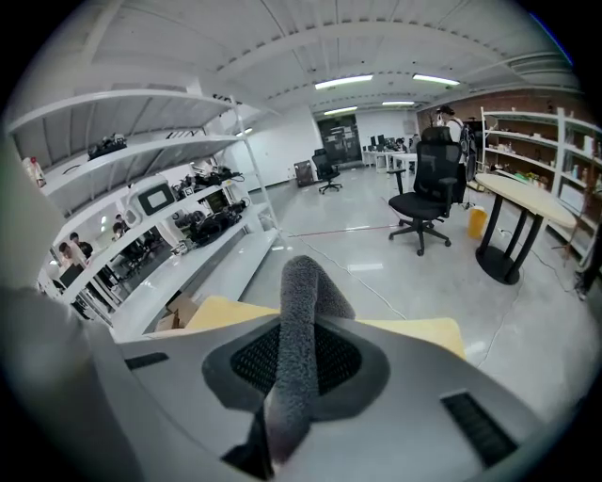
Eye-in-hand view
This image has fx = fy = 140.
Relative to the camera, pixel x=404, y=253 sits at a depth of 1241 mm.
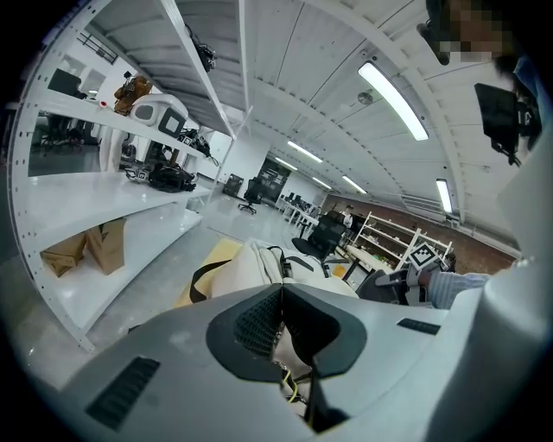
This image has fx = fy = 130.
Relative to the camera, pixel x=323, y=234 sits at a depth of 2171 mm.
